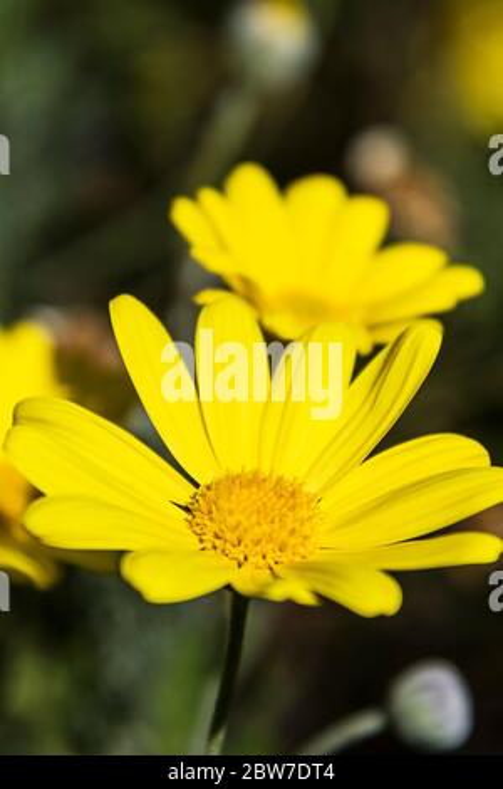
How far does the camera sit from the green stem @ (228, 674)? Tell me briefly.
Along the camera's viewing axis, the green stem @ (228, 674) is 0.245 m out.
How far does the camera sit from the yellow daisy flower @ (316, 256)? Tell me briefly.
Along the camera's viewing axis, the yellow daisy flower @ (316, 256) is 0.327 m out.
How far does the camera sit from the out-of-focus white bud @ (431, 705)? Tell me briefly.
Along the camera's viewing axis, the out-of-focus white bud @ (431, 705) is 0.292 m out.
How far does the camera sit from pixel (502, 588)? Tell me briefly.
Along the camera's viewing axis, pixel (502, 588) is 0.355 m out.
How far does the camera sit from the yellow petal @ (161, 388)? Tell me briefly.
Along the camera's viewing axis, the yellow petal @ (161, 388) is 0.266 m out.
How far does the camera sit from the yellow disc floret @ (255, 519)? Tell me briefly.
Along the camera's viewing axis, the yellow disc floret @ (255, 519) is 0.260 m out.
